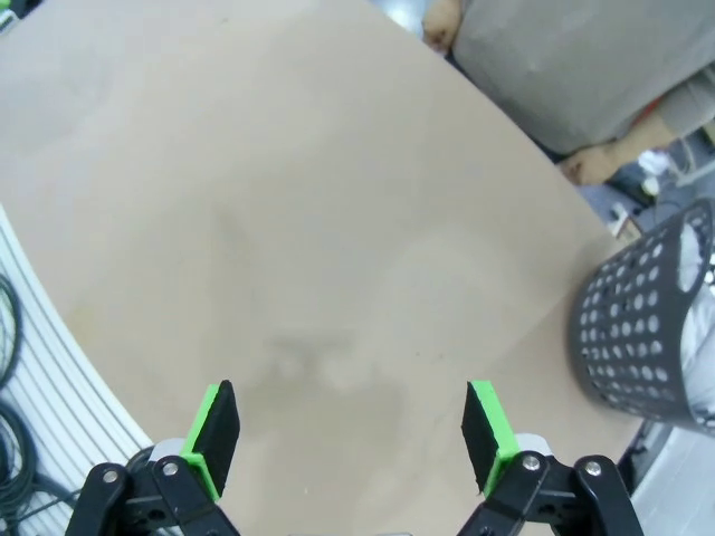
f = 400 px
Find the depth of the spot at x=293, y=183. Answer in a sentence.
From where the picture was taken, the spot at x=293, y=183 is about 0.437 m away.
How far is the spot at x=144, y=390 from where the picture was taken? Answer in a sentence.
Relative to the camera, the spot at x=144, y=390 sits at a depth of 0.377 m.
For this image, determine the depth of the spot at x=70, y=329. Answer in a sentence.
The camera is separated from the spot at x=70, y=329 by 0.375 m.
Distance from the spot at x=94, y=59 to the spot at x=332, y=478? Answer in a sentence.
A string stretched from the spot at x=332, y=478 to the spot at x=94, y=59 would measure 0.632 m.
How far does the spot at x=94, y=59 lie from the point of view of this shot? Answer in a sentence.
The distance from the camera to the spot at x=94, y=59 comes out to 0.432 m.
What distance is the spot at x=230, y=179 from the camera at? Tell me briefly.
The camera depth at the spot at x=230, y=179 is 0.429 m.
